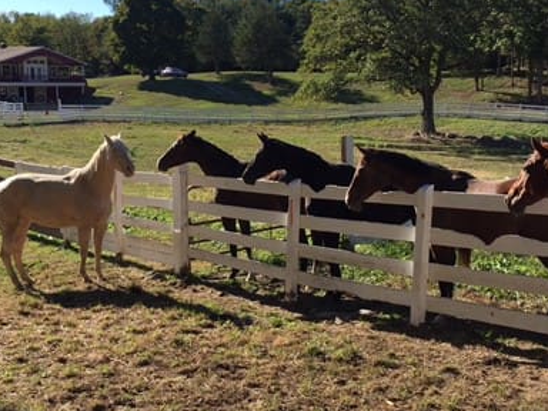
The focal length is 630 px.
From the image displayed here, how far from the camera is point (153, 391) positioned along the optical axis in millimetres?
4866

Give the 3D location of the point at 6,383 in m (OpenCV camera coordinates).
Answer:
(-2.13, 1.41, 5.06)

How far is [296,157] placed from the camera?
24.7 feet

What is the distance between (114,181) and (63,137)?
80.3ft

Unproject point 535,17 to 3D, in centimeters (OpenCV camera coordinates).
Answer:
(2090, -1499, 5059)

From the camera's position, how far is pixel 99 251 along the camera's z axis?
812 cm

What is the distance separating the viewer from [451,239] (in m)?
6.06

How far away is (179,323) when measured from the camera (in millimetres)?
6432

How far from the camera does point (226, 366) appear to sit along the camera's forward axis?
5.34m

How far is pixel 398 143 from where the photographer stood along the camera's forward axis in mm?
34883

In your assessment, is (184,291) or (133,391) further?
(184,291)

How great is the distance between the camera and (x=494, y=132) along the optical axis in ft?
125

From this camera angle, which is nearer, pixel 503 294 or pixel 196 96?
pixel 503 294

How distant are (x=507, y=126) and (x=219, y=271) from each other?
3550cm

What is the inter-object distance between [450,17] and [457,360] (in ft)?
108

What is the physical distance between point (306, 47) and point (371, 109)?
12.1 meters

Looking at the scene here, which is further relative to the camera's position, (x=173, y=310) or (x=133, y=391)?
(x=173, y=310)

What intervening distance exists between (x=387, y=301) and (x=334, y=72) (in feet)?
104

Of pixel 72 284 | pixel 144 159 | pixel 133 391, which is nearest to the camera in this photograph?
pixel 133 391

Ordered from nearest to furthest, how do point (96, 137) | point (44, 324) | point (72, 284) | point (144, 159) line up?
point (44, 324) → point (72, 284) → point (144, 159) → point (96, 137)

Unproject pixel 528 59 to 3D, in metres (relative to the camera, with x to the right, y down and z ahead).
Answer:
(23.11, -13.28, 57.54)

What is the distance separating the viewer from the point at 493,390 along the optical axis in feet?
15.6

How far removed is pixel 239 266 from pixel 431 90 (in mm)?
31430
